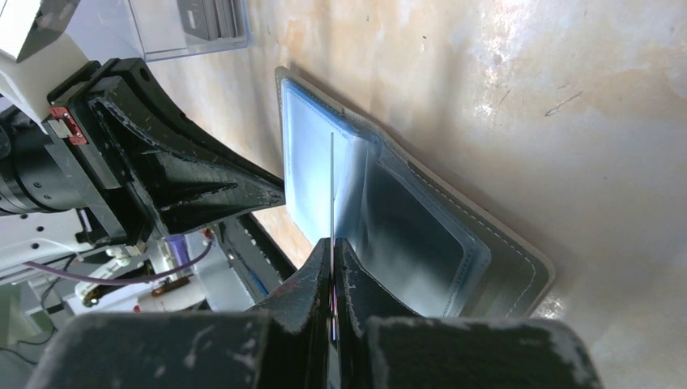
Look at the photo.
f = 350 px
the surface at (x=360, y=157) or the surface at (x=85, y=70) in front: The surface at (x=360, y=157).
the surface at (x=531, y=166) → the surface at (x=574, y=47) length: 32 mm.
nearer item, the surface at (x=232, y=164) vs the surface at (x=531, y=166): The surface at (x=531, y=166).
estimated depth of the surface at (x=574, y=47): 80 mm.
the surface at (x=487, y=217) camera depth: 114 mm.
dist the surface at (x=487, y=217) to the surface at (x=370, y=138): 57 mm.
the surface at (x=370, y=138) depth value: 146 mm.
